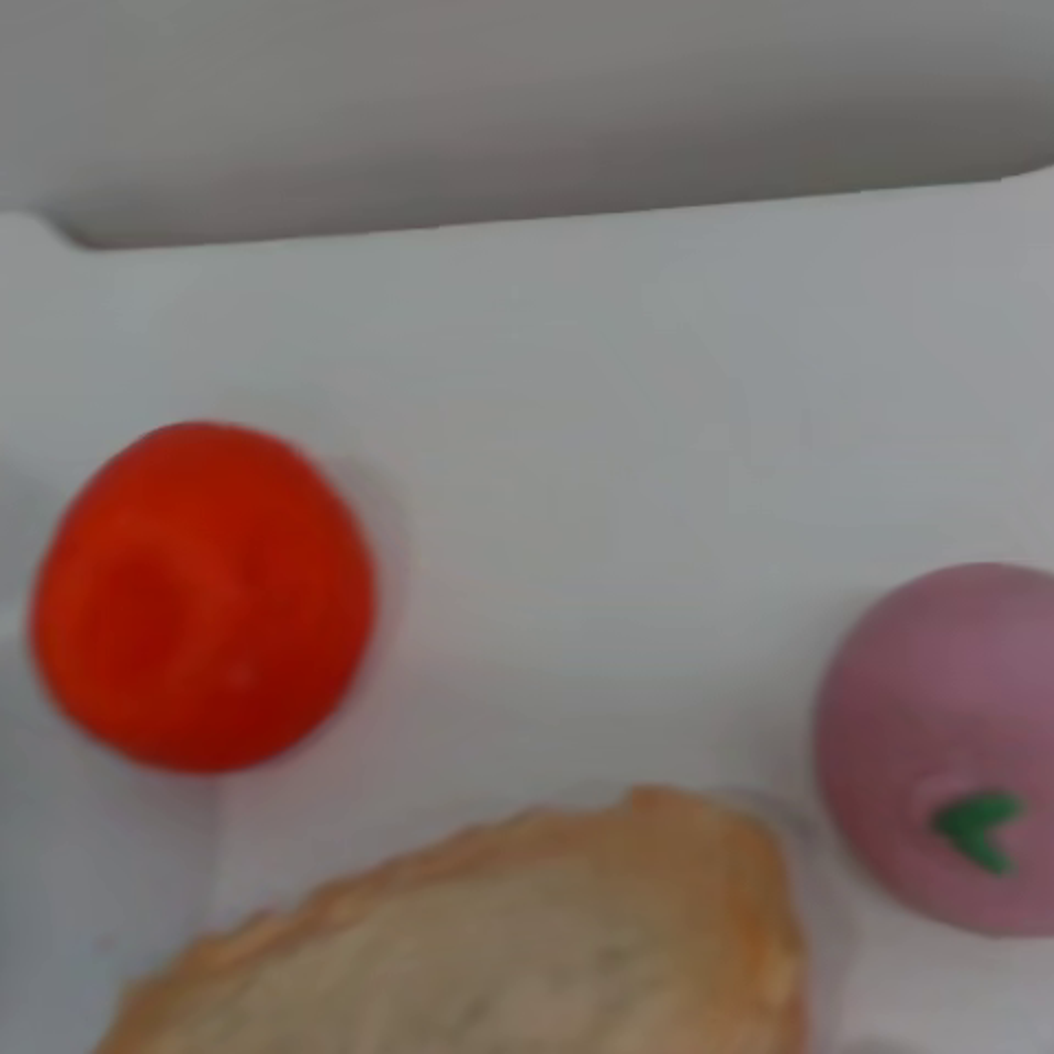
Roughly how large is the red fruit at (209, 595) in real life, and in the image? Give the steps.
True size ≈ 8.5 cm
Edge pixels: (122, 751), (293, 447)
Size in pixels = √((293 − 122)² + (751 − 447)²) = 349 px
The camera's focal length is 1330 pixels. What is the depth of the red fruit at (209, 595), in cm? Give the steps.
Distance = focal length × true size ÷ size in pixels = 1330 × 8.5 ÷ 349 = 32.4 cm
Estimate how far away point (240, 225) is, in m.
0.48
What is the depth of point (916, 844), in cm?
23.4
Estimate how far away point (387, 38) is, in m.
0.38
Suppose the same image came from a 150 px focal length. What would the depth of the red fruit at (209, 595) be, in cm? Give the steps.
Distance = focal length × true size ÷ size in pixels = 150 × 8.5 ÷ 349 = 3.7 cm
